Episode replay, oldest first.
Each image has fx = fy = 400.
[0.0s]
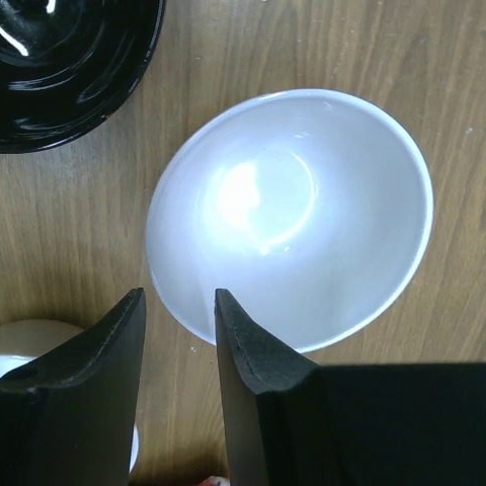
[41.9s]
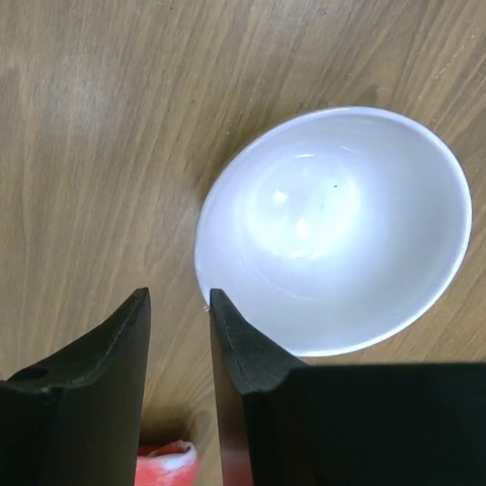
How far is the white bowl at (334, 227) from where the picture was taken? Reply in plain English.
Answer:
Somewhere near 221 mm.
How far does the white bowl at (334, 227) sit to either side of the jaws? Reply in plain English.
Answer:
84 mm right, approximately.
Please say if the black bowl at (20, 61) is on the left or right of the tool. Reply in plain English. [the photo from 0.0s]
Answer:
Left!
